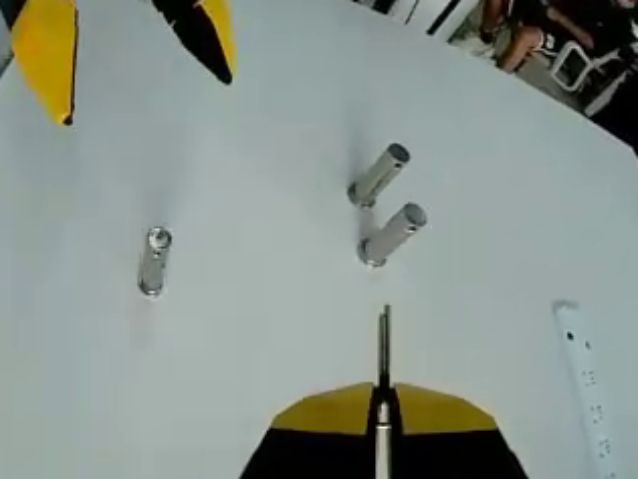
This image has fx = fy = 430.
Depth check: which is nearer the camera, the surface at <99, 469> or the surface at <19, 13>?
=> the surface at <19, 13>
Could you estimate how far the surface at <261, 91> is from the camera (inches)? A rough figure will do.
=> around 15 in
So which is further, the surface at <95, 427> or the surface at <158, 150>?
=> the surface at <158, 150>
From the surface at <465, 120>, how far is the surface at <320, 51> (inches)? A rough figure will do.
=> around 8 in
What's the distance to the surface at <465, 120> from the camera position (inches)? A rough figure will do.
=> around 20 in
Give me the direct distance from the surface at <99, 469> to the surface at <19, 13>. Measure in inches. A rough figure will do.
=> around 9 in
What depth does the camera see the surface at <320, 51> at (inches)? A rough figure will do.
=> around 18 in
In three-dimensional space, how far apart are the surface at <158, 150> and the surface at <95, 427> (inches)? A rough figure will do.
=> around 8 in
